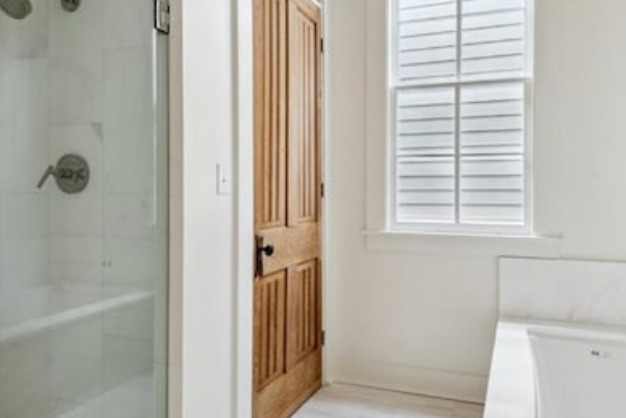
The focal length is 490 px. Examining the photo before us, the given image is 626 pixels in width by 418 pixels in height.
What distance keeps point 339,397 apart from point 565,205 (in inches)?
61.0

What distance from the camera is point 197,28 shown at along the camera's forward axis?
172 centimetres

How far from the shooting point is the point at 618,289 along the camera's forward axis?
2279 millimetres

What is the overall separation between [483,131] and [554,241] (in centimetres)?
67

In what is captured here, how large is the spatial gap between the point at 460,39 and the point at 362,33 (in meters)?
0.55

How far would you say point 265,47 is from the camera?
221 centimetres

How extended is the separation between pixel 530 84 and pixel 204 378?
2.05 m

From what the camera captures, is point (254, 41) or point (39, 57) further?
point (254, 41)

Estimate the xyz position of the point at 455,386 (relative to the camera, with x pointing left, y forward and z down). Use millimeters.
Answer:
(-775, 2594, 954)

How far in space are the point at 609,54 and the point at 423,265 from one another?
1400 millimetres

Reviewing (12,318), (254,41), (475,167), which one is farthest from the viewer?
(475,167)

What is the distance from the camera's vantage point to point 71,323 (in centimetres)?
159

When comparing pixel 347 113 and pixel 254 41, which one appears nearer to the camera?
pixel 254 41

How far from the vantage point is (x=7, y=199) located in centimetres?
144

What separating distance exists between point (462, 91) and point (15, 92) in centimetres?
200

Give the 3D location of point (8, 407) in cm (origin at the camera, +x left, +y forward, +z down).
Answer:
(83, 146, 55)

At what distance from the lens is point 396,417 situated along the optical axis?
7.90 ft

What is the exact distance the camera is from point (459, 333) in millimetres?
2591

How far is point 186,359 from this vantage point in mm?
1672

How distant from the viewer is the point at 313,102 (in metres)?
2.70

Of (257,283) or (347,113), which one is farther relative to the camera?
(347,113)

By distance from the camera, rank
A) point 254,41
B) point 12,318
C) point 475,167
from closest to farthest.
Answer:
point 12,318, point 254,41, point 475,167

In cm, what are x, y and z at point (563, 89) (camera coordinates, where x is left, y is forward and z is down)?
(-125, 235, -59)
